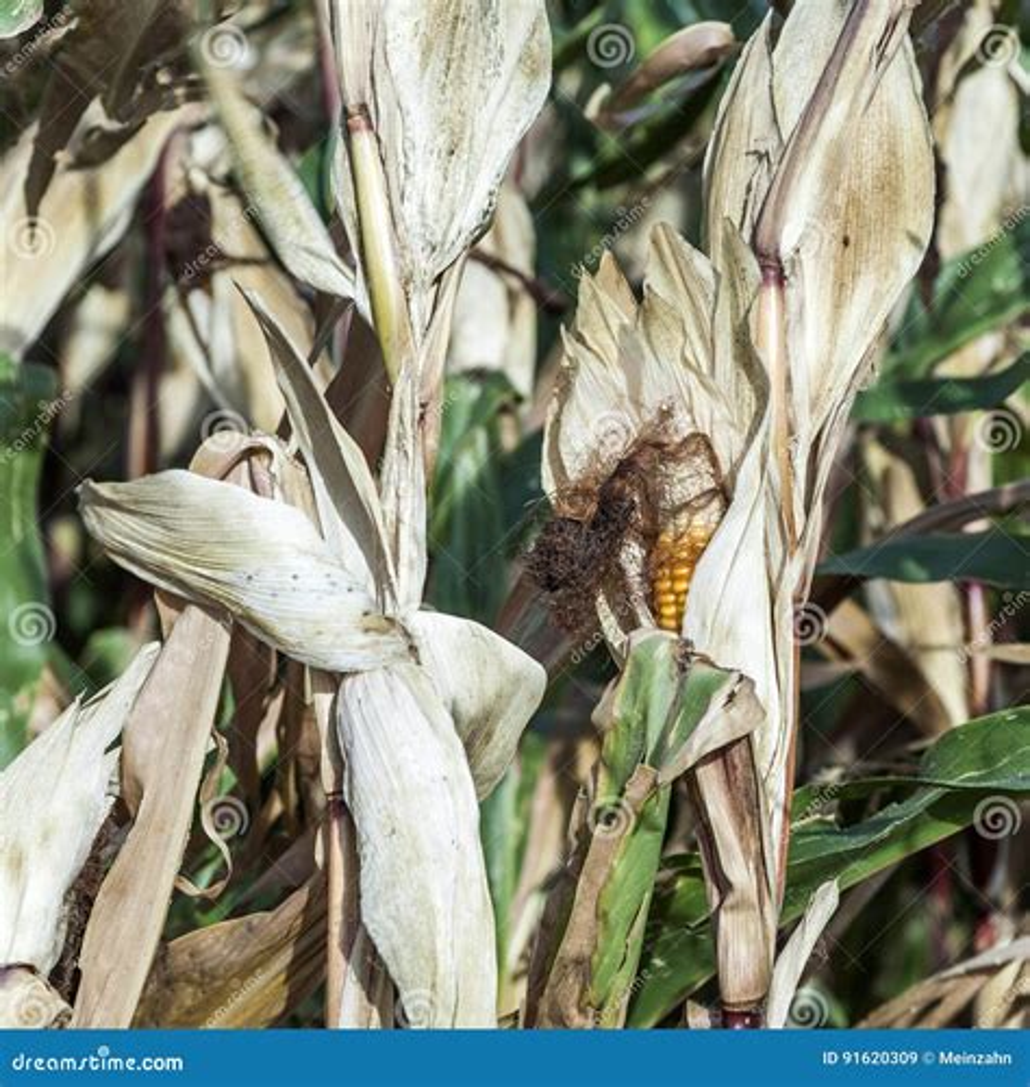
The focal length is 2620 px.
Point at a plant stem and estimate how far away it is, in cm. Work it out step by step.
Location: (377, 242)
Edges: (357, 107), (396, 379)
Apparent size = sqrt((396 - 357)**2 + (379 - 107)**2) = 275 px
True size ~ 11.3 cm
Distance = focal length * true size / apparent size = 2620 * 11.3 / 275 = 107.7 cm
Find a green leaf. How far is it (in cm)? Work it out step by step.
Location: (633, 744)
Edges: (603, 1022), (668, 640)
Apparent size = sqrt((668 - 603)**2 + (1022 - 640)**2) = 387 px
True size ~ 15.5 cm
Distance = focal length * true size / apparent size = 2620 * 15.5 / 387 = 104.9 cm
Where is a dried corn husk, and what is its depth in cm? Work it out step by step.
Location: (277, 192)
Edges: (201, 51), (340, 296)
Apparent size = sqrt((340 - 201)**2 + (296 - 51)**2) = 282 px
True size ~ 12.4 cm
Distance = focal length * true size / apparent size = 2620 * 12.4 / 282 = 115.2 cm
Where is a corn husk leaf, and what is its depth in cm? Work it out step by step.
Location: (153, 820)
Edges: (101, 1025), (201, 611)
Apparent size = sqrt((201 - 101)**2 + (1025 - 611)**2) = 426 px
True size ~ 17.8 cm
Distance = focal length * true size / apparent size = 2620 * 17.8 / 426 = 109.5 cm
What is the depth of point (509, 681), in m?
1.068
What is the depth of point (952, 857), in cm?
153.5
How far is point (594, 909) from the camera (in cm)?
103.3
